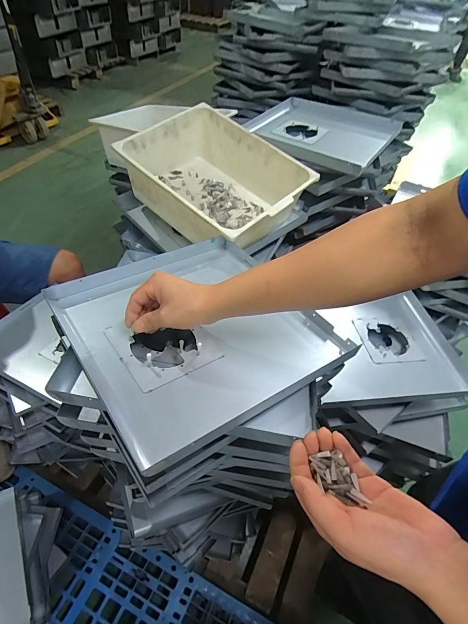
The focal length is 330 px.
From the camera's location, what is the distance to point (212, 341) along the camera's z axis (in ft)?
1.570

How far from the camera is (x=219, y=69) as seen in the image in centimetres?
147.8

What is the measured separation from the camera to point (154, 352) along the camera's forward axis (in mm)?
483

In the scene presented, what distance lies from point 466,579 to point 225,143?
879 millimetres

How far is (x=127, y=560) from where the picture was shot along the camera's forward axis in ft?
2.591

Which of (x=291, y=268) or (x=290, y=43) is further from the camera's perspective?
(x=290, y=43)

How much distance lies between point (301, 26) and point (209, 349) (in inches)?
57.26

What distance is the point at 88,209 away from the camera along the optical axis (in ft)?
6.696

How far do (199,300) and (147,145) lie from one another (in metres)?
0.534

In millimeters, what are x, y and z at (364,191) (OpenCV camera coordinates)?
(339, -306, 981)

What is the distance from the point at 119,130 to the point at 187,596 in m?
1.245

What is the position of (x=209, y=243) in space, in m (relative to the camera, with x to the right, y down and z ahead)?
(-0.051, -0.121, 0.640)

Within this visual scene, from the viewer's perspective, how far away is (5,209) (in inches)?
69.19

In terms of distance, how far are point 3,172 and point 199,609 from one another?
261.4cm

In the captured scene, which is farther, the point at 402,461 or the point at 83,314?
the point at 402,461

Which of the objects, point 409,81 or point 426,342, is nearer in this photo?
point 426,342

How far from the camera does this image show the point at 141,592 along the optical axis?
2.475 feet

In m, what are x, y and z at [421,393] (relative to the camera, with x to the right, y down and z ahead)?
(0.366, 0.169, 0.684)

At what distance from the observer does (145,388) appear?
1.319ft

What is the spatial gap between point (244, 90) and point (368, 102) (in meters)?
0.469

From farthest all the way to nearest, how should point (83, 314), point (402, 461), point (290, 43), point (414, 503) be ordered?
point (290, 43), point (402, 461), point (83, 314), point (414, 503)

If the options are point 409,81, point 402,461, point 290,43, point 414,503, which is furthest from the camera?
point 290,43

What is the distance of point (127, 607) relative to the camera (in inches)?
28.56
